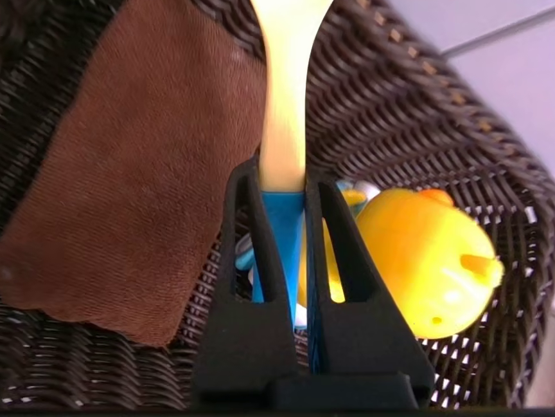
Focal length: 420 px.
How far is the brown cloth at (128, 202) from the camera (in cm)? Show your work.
True span ≈ 12.4 cm
Opposite edges: (68, 320), (219, 26)
Span in the image = √((219 − 68)² + (320 − 26)²) = 331 px
Distance from the camera = focal length × true span ÷ span in the image = 420 × 12.4 ÷ 331 = 15.7 cm
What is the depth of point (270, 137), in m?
0.12
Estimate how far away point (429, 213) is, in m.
0.15
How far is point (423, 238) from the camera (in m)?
0.14
